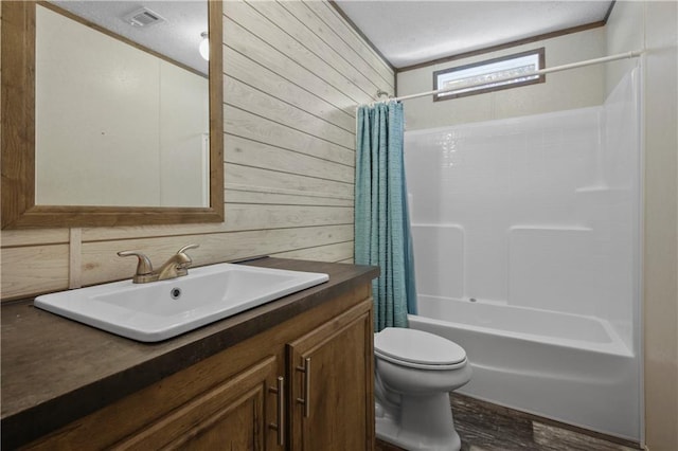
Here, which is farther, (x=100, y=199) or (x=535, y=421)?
(x=535, y=421)

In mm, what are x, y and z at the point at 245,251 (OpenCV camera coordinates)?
(-403, 111, 1422)

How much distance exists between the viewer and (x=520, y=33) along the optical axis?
2486mm

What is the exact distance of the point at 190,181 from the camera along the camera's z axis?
47.2 inches

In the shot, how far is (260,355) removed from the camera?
721mm

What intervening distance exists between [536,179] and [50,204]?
2714 mm

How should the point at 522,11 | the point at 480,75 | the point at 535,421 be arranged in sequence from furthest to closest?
the point at 480,75 > the point at 522,11 > the point at 535,421

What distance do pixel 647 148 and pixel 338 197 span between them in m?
1.58

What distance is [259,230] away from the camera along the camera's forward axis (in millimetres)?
1498

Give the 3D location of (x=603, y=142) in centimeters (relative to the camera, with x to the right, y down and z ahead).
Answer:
(177, -56, 221)

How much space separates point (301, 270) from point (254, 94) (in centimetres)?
83

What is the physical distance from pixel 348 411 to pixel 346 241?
126 centimetres

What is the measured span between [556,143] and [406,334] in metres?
1.78

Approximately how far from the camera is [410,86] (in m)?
3.00

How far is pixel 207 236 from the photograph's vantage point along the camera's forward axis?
1251 millimetres

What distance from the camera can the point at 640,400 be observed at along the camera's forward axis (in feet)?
5.06

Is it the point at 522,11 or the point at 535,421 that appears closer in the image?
the point at 535,421

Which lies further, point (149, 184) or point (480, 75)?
point (480, 75)

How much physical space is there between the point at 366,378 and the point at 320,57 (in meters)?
1.73

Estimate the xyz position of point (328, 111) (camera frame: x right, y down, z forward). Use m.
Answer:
(-0.06, -0.70, 2.03)

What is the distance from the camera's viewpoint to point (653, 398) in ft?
4.75

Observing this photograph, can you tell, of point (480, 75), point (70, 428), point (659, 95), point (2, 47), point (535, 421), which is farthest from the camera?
point (480, 75)

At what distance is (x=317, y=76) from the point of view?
1.92 meters
